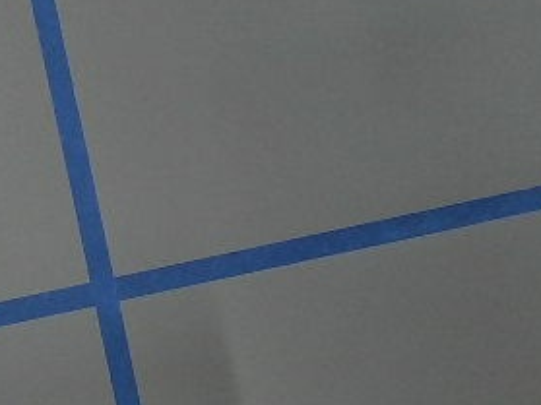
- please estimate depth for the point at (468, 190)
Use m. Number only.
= 0.389
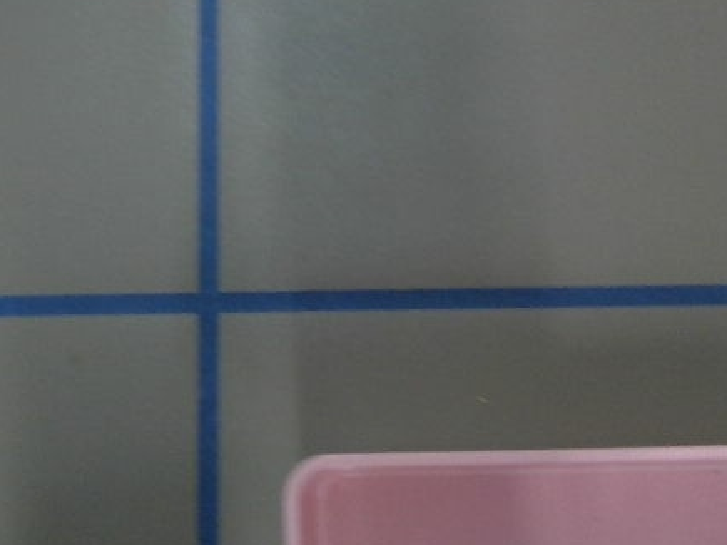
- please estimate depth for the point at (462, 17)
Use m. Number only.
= 0.403
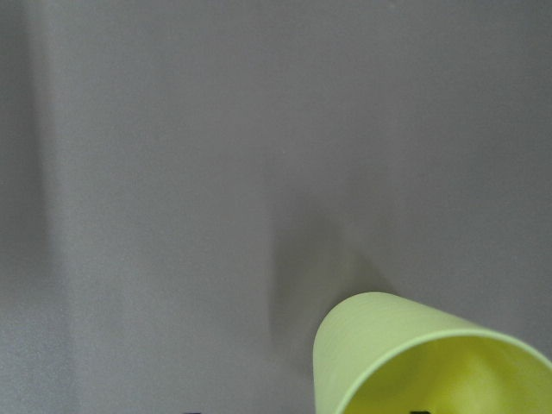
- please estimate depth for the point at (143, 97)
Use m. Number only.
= 0.181
